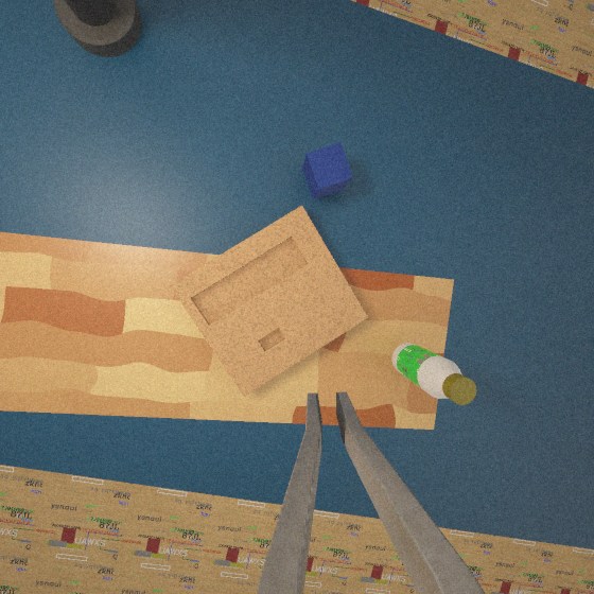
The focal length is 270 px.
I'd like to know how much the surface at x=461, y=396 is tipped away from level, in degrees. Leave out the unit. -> 0
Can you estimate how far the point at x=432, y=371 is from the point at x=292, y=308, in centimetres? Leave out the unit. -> 18.5
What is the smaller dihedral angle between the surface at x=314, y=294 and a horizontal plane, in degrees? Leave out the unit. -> 0
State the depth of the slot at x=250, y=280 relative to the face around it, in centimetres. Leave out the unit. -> 0.6
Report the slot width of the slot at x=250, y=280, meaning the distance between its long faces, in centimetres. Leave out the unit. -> 4.2
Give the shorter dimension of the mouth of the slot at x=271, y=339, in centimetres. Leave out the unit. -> 1.8
